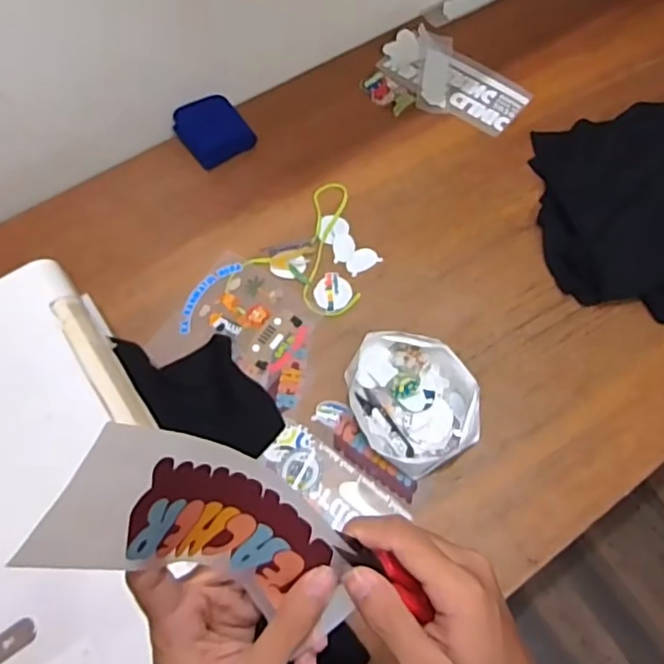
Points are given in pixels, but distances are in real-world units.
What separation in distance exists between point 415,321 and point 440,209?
0.208m

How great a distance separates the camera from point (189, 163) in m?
1.051

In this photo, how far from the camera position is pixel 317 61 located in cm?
112.4

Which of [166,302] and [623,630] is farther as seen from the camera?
[623,630]

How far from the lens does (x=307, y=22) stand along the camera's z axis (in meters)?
1.066

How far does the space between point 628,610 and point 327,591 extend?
58.97 inches

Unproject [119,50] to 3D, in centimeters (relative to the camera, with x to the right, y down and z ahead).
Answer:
(-34.2, -45.4, 95.7)

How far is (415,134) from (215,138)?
0.355 m

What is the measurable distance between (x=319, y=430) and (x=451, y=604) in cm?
55.6

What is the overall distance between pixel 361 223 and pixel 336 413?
12.86 inches

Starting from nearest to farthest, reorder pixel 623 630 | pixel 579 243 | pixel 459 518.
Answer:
pixel 459 518 < pixel 579 243 < pixel 623 630

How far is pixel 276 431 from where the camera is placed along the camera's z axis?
85.6 cm

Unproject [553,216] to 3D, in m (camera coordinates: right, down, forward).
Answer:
(0.360, -0.188, 0.957)

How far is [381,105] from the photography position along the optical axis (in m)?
1.096

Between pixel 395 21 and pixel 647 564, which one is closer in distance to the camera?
pixel 395 21

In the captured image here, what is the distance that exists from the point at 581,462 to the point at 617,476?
0.050 m

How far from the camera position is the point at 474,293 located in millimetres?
942

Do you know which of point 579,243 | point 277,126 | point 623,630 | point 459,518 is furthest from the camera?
point 623,630

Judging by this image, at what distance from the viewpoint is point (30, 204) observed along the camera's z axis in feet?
3.346

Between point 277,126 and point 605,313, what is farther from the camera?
point 277,126

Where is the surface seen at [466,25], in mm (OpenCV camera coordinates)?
(276, -628, 1190)

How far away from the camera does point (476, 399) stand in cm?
82.8

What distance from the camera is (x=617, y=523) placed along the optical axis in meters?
1.534
